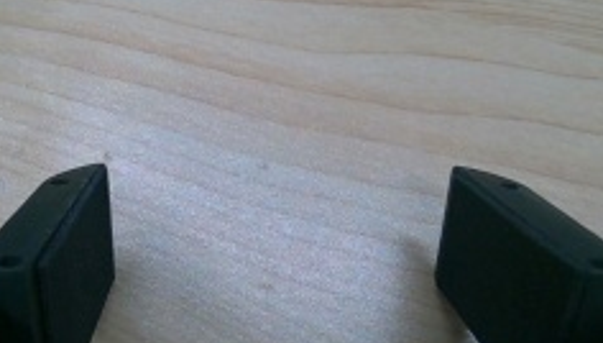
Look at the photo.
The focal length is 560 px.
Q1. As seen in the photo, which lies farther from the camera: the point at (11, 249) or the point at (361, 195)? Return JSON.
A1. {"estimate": "point at (361, 195)"}

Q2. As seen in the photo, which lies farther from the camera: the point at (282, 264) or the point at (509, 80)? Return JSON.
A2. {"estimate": "point at (509, 80)"}

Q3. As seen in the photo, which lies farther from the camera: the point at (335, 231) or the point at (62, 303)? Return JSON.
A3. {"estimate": "point at (335, 231)"}

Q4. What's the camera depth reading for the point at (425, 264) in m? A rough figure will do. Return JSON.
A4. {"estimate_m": 0.11}

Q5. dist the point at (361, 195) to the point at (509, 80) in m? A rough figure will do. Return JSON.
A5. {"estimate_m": 0.05}

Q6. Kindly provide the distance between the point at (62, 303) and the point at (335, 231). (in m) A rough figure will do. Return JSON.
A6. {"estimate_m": 0.06}

